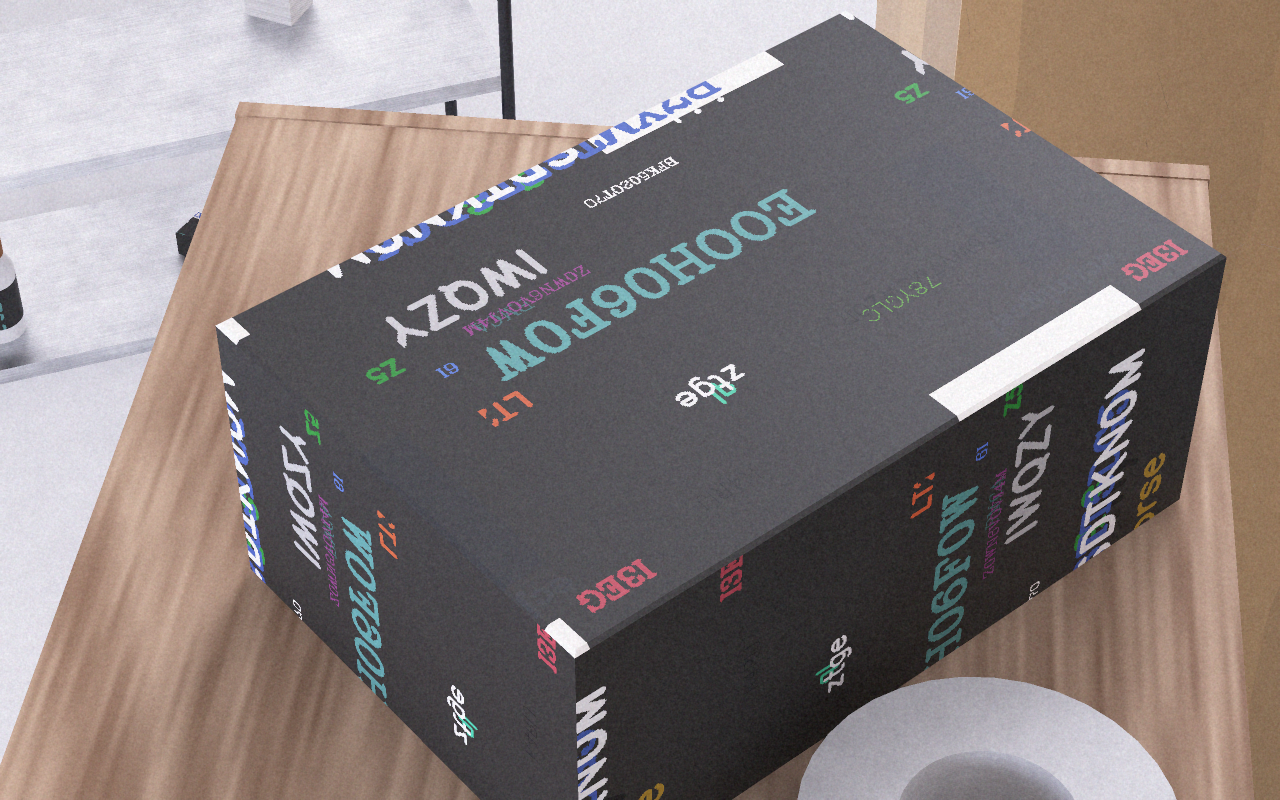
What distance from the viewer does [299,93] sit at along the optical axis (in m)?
2.240

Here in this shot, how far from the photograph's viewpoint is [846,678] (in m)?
0.486

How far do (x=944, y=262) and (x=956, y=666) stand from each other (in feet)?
0.255

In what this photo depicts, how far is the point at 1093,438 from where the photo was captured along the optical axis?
1.636 feet

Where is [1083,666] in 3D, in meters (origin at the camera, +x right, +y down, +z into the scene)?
(0.084, 0.051, 0.506)

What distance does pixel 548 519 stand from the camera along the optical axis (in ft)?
1.455

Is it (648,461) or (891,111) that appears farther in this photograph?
(891,111)

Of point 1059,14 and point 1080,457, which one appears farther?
point 1059,14

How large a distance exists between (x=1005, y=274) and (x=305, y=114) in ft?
0.690

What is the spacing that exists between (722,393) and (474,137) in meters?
0.181

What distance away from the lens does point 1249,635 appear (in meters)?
1.476

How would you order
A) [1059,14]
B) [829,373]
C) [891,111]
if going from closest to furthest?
[829,373] < [891,111] < [1059,14]

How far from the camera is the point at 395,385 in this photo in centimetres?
46.8

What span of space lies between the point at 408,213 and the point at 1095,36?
66.8 cm

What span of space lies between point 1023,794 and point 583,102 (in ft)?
7.077

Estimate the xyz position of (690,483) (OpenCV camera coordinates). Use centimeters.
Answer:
(0.9, 1.4, 45.0)

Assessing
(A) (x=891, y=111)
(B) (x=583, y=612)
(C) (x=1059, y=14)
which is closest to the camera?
(B) (x=583, y=612)

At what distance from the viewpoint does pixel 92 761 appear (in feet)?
1.606

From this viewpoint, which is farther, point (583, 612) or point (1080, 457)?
point (1080, 457)

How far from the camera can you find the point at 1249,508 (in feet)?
4.623

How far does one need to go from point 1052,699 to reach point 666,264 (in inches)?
4.16

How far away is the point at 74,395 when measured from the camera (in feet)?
7.502

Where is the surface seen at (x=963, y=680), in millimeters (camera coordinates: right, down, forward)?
(58, 50, 479)
